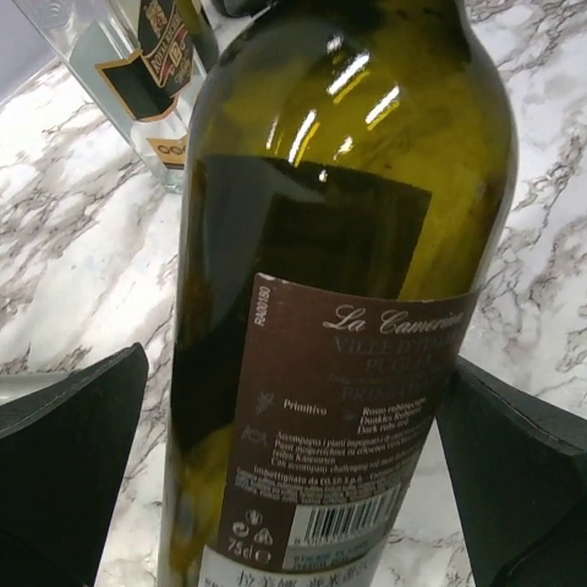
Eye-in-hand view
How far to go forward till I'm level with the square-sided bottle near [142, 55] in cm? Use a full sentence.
Counting only the direction the gripper points, the square-sided bottle near [142, 55] is ahead of the jaw tips by 21.3 centimeters.
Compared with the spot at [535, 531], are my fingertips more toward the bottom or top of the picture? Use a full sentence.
The fingertips are closer to the top edge than the spot at [535, 531].
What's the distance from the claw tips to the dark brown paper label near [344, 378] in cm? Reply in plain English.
Straight-line range from the fingertips to the dark brown paper label near [344, 378]: 5.4 centimeters.
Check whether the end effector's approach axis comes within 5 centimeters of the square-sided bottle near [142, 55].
no
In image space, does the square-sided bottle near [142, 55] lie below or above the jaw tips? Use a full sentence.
The square-sided bottle near [142, 55] appears above the jaw tips in the image.
